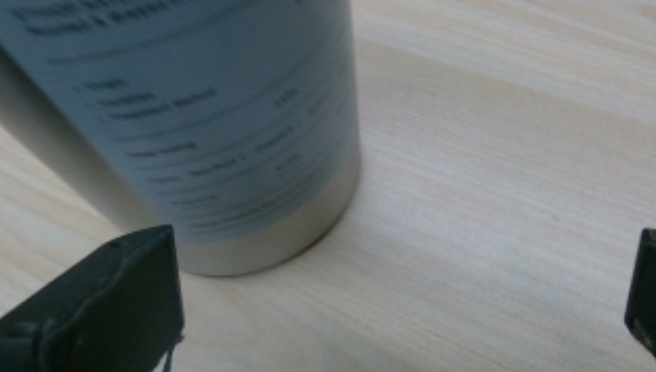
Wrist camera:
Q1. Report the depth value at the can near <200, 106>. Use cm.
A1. approximately 8.5 cm

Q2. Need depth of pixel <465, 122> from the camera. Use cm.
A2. approximately 16.8 cm

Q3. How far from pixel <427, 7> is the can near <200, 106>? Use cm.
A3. approximately 15.1 cm

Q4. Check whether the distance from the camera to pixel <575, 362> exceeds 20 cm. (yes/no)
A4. no

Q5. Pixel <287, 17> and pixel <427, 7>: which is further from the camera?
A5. pixel <427, 7>

